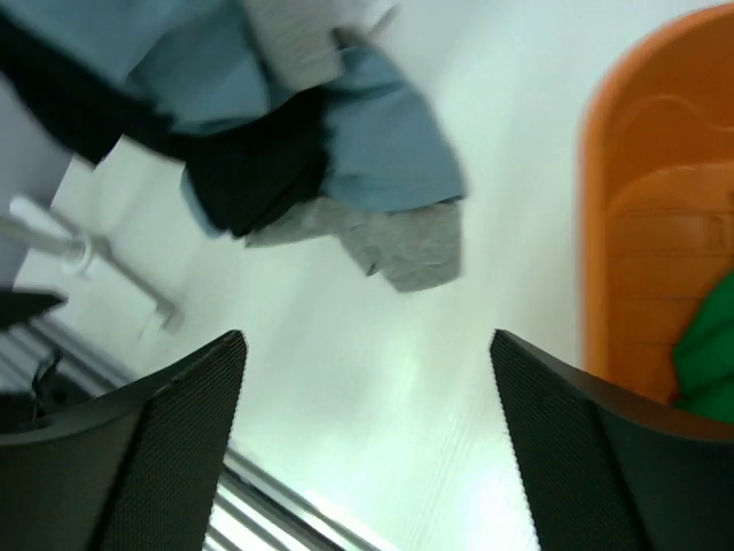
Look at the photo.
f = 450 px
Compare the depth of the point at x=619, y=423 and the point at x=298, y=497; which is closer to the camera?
the point at x=619, y=423

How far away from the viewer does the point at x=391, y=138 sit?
41.1 cm

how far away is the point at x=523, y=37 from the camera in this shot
42.8 cm

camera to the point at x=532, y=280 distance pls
37.7 cm

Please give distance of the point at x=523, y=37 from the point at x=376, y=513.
45.9 cm

